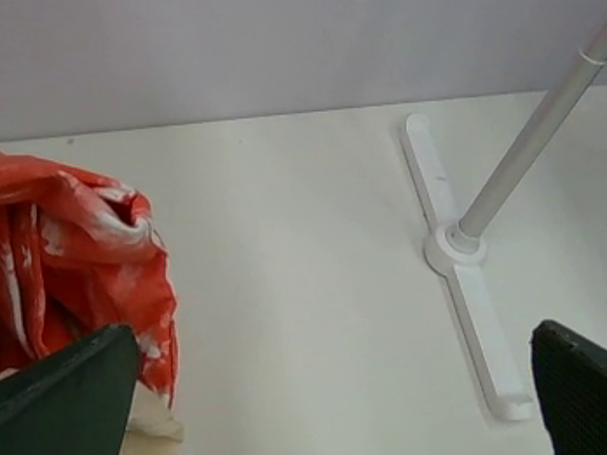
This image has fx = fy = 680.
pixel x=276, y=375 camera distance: 58.8 centimeters
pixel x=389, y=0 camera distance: 71.4 centimeters
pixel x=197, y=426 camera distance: 55.3 centimeters
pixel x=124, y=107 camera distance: 73.5 centimeters
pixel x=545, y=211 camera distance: 74.4 centimeters
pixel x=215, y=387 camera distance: 57.6 centimeters
